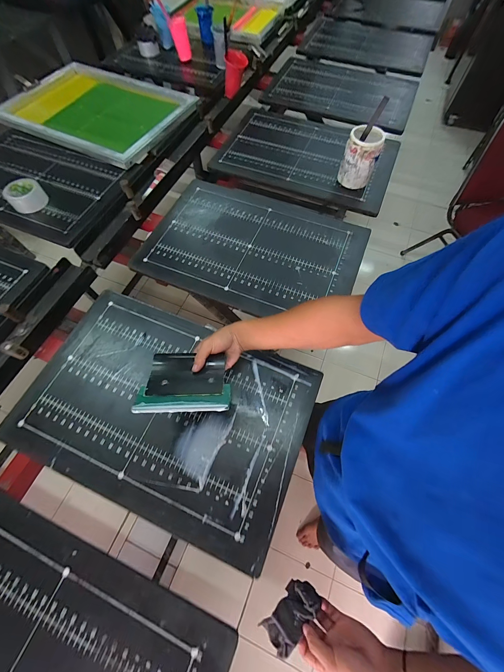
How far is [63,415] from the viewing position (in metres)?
0.58

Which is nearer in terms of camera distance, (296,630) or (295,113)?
(296,630)

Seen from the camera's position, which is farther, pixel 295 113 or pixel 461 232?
pixel 461 232

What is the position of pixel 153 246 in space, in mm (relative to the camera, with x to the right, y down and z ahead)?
(-293, -268, 805)

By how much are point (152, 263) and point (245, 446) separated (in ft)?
1.84

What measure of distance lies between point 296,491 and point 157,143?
1624mm

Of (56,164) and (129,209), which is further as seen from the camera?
(56,164)

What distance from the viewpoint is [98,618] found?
44.7cm

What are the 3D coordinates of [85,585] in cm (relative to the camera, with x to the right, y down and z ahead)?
(-28.4, 42.5, 46.1)

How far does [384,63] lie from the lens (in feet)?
4.36

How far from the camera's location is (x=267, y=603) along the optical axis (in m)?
1.09

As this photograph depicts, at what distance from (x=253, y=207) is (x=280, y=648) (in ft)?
3.32

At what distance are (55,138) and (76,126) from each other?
0.524 feet

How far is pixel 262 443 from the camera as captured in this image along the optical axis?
0.56m

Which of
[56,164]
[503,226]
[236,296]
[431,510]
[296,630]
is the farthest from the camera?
[56,164]

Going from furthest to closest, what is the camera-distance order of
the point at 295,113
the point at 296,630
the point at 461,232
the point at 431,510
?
the point at 461,232 > the point at 295,113 > the point at 296,630 > the point at 431,510

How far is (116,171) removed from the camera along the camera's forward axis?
96.4cm

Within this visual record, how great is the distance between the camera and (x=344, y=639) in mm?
417

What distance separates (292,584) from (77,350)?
65.5 centimetres

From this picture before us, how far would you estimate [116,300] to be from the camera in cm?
70.9

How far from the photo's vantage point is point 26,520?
51.2cm

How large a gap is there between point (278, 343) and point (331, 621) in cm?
47.6

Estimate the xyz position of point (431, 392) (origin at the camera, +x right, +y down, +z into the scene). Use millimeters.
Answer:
(179, 56, 269)
